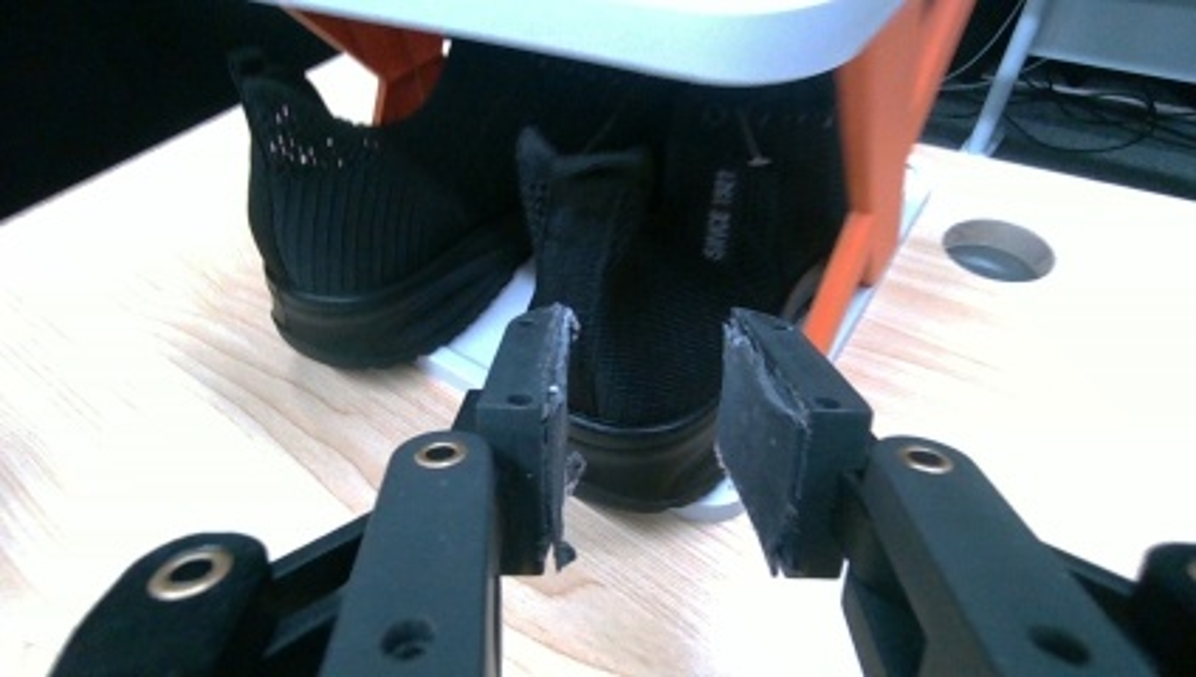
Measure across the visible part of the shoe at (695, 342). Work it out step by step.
Physical span ≈ 13.7 cm
Edge pixels: (674, 102), (709, 489)
Apparent span = √((709 − 674)² + (489 − 102)²) = 389 px
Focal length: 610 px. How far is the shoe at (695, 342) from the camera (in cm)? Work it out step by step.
Depth = focal length × physical span ÷ apparent span = 610 × 13.7 ÷ 389 = 21.5 cm
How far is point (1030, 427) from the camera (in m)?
0.236
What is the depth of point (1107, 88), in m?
1.555
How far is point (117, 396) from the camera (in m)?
0.287
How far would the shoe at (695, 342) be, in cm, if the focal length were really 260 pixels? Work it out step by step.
Depth = focal length × physical span ÷ apparent span = 260 × 13.7 ÷ 389 = 9.2 cm
